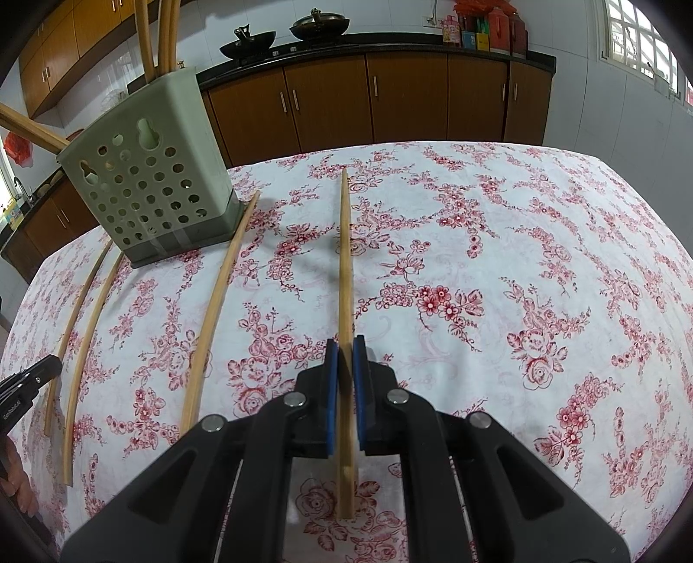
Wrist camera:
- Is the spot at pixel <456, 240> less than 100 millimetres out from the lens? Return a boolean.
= false
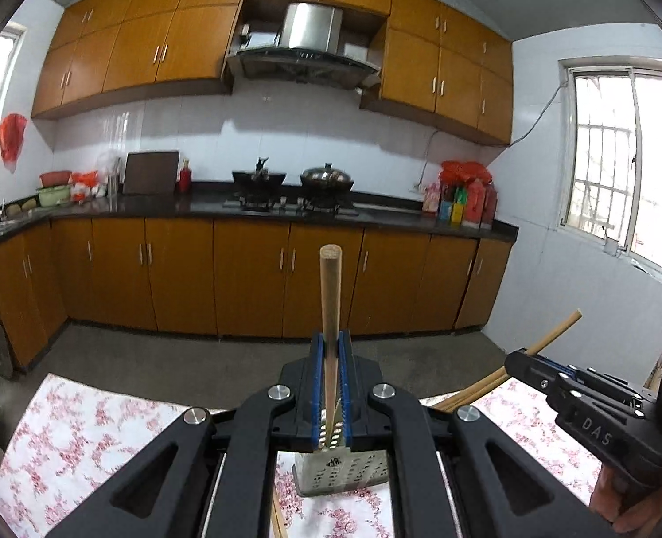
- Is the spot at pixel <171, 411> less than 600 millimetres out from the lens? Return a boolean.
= true
